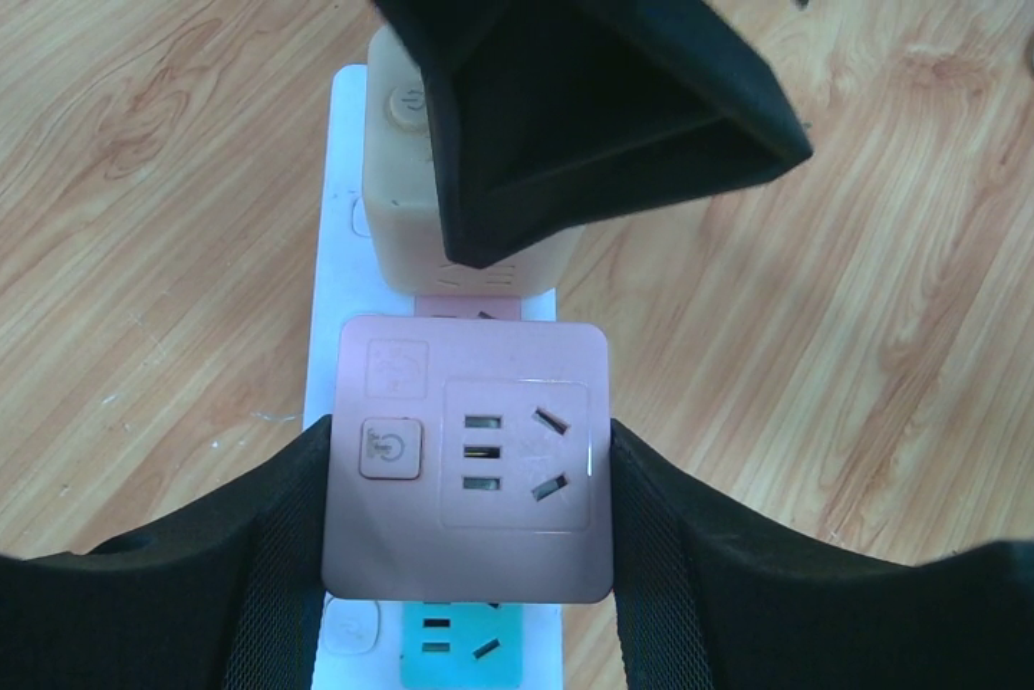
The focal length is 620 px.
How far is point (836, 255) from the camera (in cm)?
24.9
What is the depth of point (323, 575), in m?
0.118
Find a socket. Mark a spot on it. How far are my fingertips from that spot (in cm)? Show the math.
Where the fingertips would meet: at (476, 428), depth ≈ 14.9 cm
Socket: at (478, 525), depth ≈ 12.4 cm
Forward = object depth − fingertip depth = 12.4 − 14.9 = -2.5 cm
Right of the fingertips ≈ 0.1 cm
Down from the fingertips ≈ 1.6 cm
Total distance = √(forward² + right² + down²) = √((-2.5)² + 0.1² + 1.6²) = 3.0 cm
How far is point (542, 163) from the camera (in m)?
0.111
